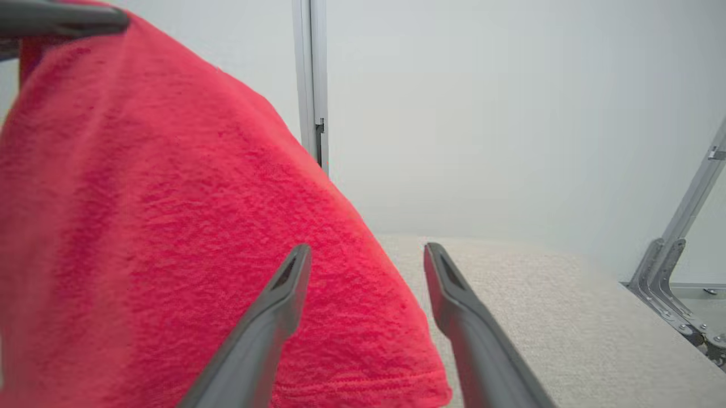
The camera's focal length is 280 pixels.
> Which is closer to the camera if you compare pixel [589, 224] and pixel [444, 286]?
pixel [444, 286]
> Not the pixel distance, the real one: how far is pixel [326, 61] from pixel [252, 33]? No need to be exact.
7in
> Could you tell me how far apart pixel [257, 45] and pixel [394, 50] really are? No need to be exact.
12in
> depth from camera for pixel [394, 50]
No need to be exact.
24in
> Pixel [252, 33] — depth? No need to be exact.
24in
